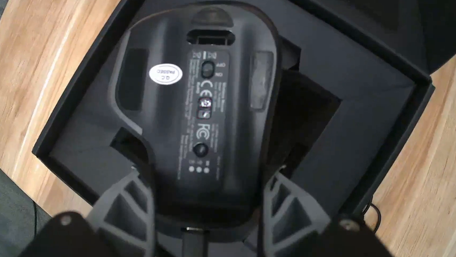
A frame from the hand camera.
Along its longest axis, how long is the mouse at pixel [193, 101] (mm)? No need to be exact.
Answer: 97
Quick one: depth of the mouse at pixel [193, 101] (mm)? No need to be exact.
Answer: 111
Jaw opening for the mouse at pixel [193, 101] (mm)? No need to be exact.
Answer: 68
